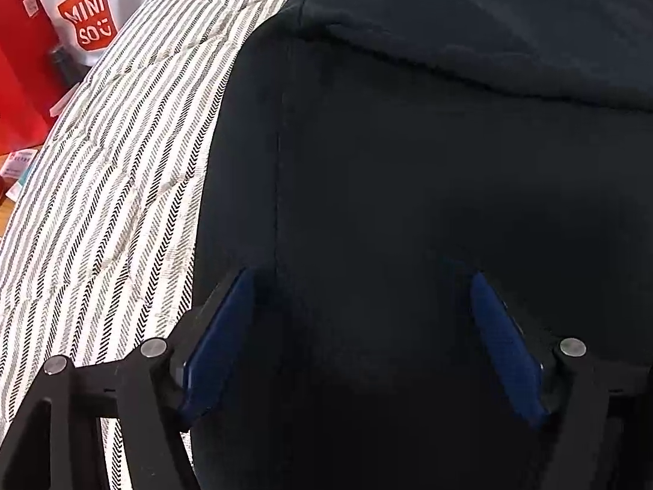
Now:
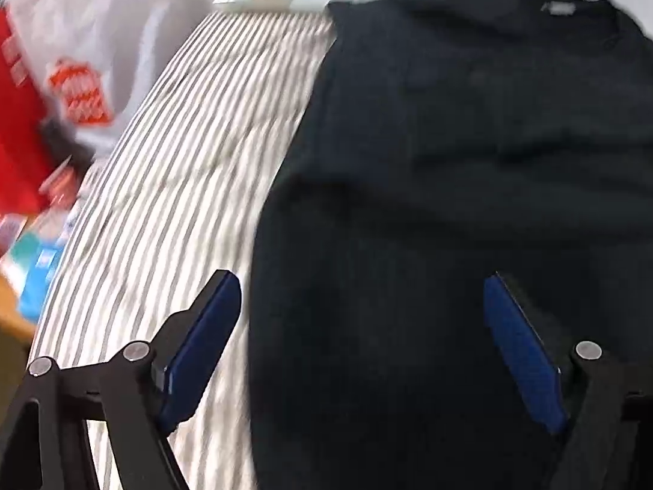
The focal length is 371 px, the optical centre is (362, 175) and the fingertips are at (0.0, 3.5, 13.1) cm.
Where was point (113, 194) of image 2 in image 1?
[104, 76]
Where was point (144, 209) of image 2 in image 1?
[134, 80]
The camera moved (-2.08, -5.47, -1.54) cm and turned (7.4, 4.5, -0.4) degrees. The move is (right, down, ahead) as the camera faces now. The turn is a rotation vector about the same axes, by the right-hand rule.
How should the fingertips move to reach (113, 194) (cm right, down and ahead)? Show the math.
In image 1: (104, 76)
Lens distortion: too large to triangulate
Estimated depth ≈ 20.1 cm
Right of the camera ≈ -16.1 cm
Down from the camera ≈ 1.2 cm
From the fingertips = (right, down, depth) − fingertips = (-16.1, 1.2, 20.1) − (0.0, 3.5, 13.1) = (-16.1, -2.3, 7.0) cm
Between the fingers? no
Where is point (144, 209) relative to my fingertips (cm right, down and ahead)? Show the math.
In image 1: (134, 80)
Lens distortion: too large to triangulate
Estimated depth ≈ 19.7 cm
Right of the camera ≈ -13.3 cm
Down from the camera ≈ 2.0 cm
From the fingertips = (right, down, depth) − fingertips = (-13.3, 2.0, 19.7) − (0.0, 3.5, 13.1) = (-13.3, -1.5, 6.6) cm
Between the fingers? no
